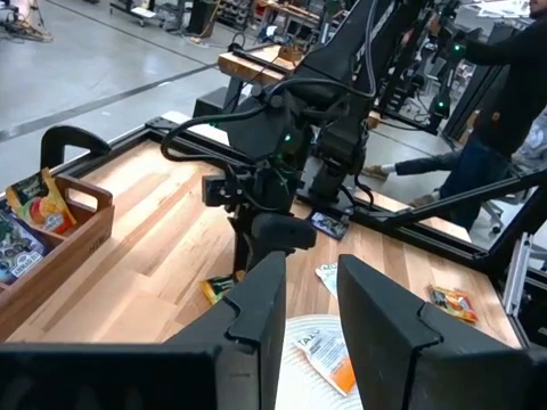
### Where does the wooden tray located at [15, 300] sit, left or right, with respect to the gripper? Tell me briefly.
Going by the photo, left.

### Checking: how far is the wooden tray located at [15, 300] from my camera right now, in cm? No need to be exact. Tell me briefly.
Looks like 32 cm.

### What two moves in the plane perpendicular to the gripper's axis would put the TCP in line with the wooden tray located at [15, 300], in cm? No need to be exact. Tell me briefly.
Move the gripper 24 cm left and 13 cm down.

